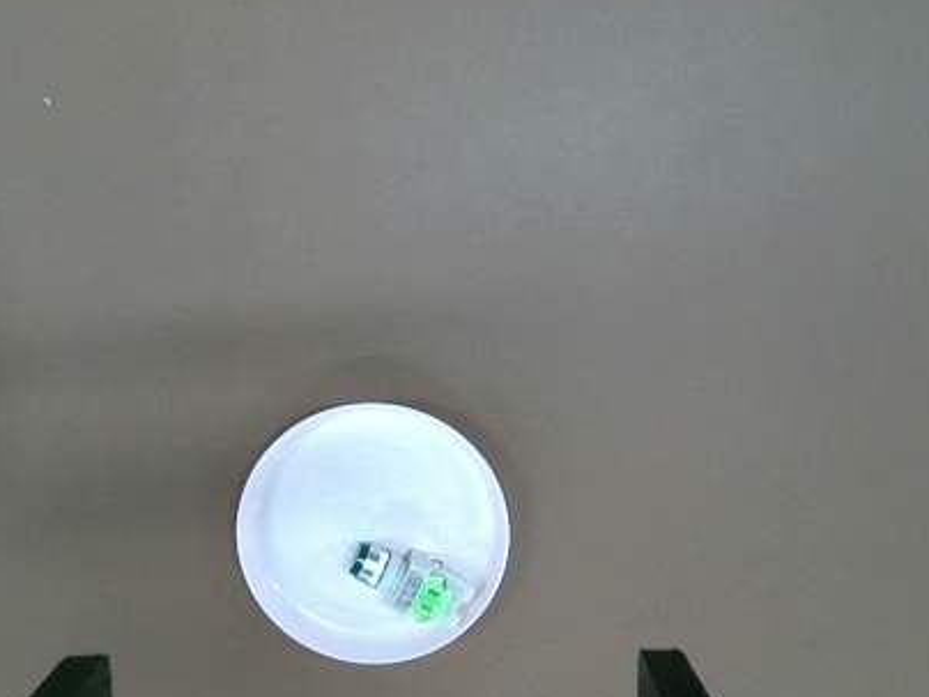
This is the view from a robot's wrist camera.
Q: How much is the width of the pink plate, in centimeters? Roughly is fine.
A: I'd say 19 cm.
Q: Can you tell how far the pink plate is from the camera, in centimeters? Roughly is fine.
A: It's roughly 61 cm from the lens.
